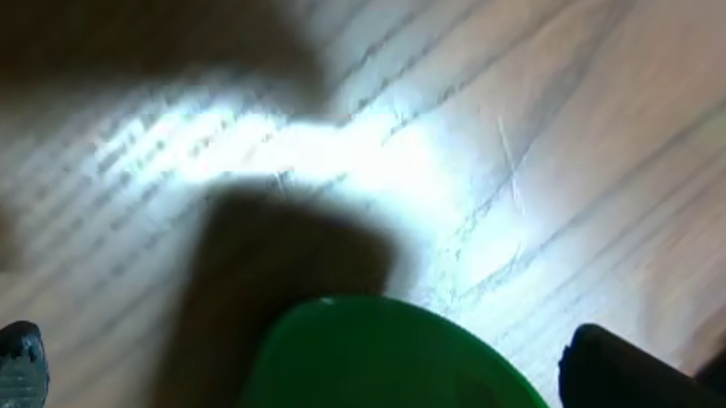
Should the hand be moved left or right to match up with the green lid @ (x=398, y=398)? right
